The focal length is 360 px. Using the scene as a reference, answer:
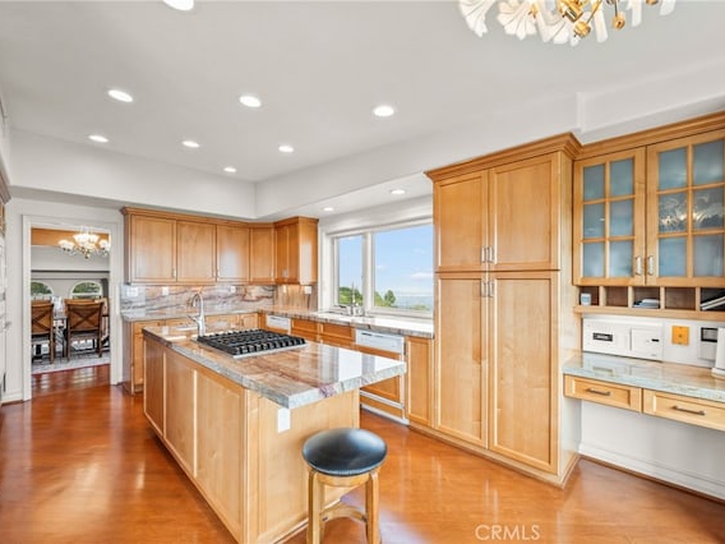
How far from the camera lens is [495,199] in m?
2.74

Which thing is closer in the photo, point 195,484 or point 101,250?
point 195,484

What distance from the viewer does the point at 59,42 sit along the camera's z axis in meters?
1.93

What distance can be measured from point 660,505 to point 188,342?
124 inches

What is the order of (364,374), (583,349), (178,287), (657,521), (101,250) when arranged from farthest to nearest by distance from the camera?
(101,250)
(178,287)
(583,349)
(657,521)
(364,374)

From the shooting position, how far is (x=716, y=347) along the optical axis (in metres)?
2.33

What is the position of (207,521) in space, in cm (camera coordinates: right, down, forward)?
(-87, 140, 199)

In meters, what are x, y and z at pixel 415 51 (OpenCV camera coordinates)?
(0.29, -1.22, 2.02)

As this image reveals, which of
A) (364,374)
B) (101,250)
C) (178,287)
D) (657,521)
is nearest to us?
(364,374)

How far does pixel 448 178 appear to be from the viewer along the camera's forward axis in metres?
3.03

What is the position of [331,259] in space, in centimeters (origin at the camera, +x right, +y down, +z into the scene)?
(-46, -18, 530)

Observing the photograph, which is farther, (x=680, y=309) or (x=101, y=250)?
(x=101, y=250)

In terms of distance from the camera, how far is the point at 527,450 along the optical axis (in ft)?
8.43

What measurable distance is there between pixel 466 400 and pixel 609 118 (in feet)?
7.20

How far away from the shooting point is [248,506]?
5.62ft

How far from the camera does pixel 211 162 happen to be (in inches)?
161

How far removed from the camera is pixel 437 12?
5.64 ft

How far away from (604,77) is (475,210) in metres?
1.09

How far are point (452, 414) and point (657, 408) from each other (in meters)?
1.33

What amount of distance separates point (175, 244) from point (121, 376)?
1.81m

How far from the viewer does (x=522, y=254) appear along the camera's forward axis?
261cm

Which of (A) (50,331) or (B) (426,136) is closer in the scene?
(B) (426,136)

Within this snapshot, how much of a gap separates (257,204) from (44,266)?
619cm
